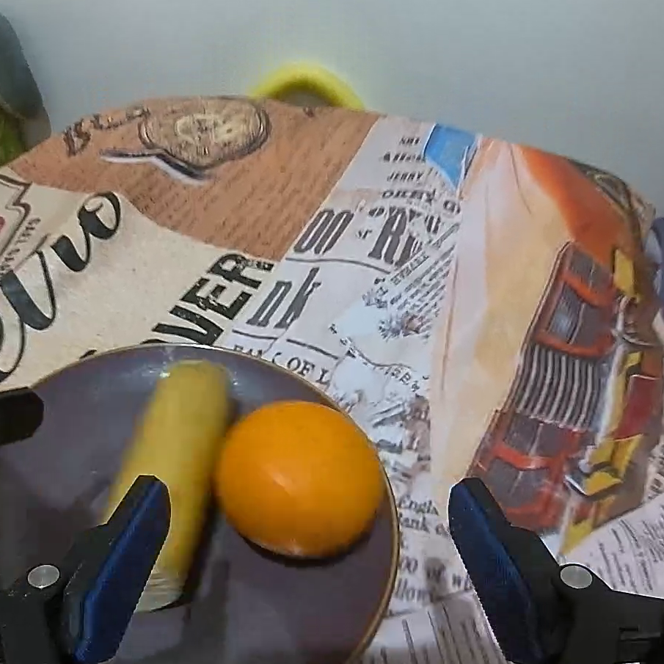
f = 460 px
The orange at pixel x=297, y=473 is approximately 61 millimetres in width.
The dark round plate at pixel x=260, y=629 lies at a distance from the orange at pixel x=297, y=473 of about 60 millimetres.
